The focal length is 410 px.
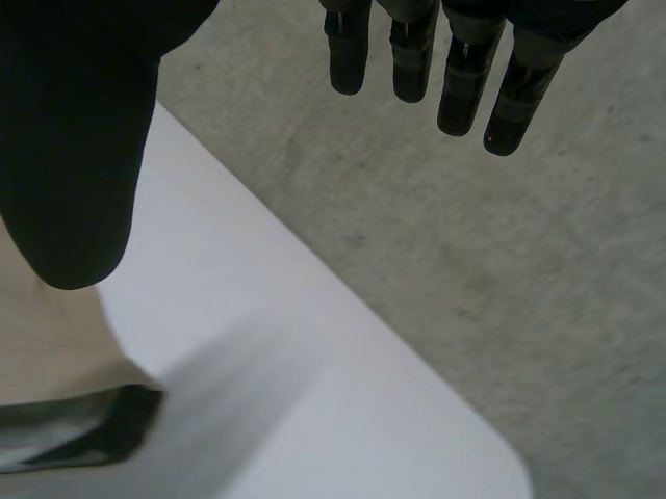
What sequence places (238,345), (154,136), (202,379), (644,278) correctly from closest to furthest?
(202,379), (238,345), (644,278), (154,136)

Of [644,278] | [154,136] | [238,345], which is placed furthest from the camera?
[154,136]

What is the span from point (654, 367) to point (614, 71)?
40.9 cm

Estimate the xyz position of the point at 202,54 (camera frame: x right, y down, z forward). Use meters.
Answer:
(-0.224, -0.338, 0.718)

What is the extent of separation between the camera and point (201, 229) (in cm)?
55.1

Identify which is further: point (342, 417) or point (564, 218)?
point (564, 218)

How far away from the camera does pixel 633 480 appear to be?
1.992ft

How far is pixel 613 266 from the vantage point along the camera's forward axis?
22.22 inches

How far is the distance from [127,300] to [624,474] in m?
0.732

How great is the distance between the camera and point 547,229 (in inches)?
22.99

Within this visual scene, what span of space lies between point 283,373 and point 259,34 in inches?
21.60

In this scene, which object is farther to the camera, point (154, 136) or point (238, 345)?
point (154, 136)

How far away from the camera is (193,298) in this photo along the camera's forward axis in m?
0.436

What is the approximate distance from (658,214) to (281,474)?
1.844 ft

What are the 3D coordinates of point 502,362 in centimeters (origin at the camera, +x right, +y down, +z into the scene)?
(27.1, 18.3, 64.0)

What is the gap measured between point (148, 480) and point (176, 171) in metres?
0.464

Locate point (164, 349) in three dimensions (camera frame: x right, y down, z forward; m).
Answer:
(-0.146, 0.092, 0.362)

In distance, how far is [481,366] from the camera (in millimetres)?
653

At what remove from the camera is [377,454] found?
42.7cm

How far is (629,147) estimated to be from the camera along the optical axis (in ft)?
1.746

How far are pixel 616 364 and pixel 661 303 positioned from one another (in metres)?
0.106

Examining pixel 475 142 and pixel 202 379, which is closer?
pixel 202 379

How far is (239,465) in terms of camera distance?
31.4 centimetres
